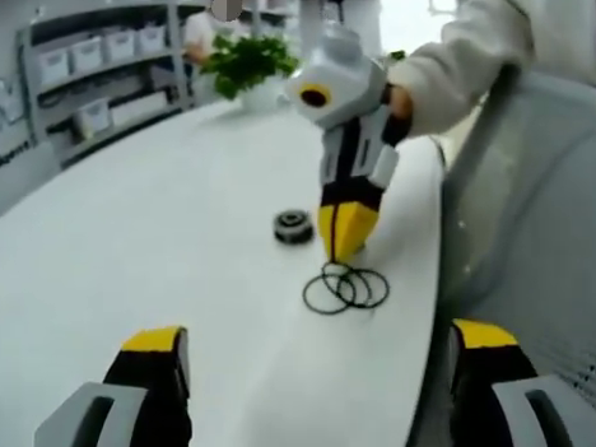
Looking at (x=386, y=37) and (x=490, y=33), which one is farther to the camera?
(x=386, y=37)

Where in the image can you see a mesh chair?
[587,274]

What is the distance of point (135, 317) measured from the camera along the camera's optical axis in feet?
0.686

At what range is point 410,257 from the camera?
0.240m

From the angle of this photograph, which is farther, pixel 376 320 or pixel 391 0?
pixel 391 0

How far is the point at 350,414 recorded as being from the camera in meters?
0.133

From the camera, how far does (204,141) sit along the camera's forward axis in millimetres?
674

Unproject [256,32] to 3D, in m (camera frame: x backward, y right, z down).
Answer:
(-3.010, -0.613, -2.599)

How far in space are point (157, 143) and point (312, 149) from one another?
560 millimetres

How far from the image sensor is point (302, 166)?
0.444 m

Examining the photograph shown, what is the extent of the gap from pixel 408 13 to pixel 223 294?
215.19 inches

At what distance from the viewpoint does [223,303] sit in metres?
0.221

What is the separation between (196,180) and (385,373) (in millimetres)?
419

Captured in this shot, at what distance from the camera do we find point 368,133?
0.207 meters

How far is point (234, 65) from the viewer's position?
772 mm

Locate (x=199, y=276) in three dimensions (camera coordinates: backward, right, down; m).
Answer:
(-0.251, -0.097, 0.054)

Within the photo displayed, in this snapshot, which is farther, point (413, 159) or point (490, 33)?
point (413, 159)

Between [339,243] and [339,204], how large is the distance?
3.3 cm
